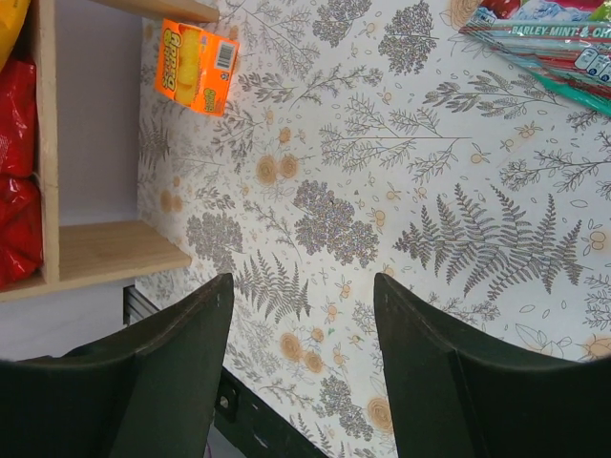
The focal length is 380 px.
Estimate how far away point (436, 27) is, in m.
0.33
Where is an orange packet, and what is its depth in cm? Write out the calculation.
Pixel: (196, 62)
Edge pixels: (184, 105), (202, 30)
Apparent size = √((202 - 184)² + (105 - 30)²) = 77 px
Real size ≈ 10.3 cm
Distance from the camera = focal length × real size / apparent size = 380 × 10.3 / 77 = 50.8 cm
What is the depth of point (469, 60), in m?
0.32
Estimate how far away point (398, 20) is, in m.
0.35
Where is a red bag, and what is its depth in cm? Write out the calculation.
Pixel: (17, 75)
Edge pixels: (18, 60), (18, 176)
Apparent size = 176 - 60 = 116 px
Real size ≈ 12.9 cm
Distance from the camera = focal length × real size / apparent size = 380 × 12.9 / 116 = 42.3 cm
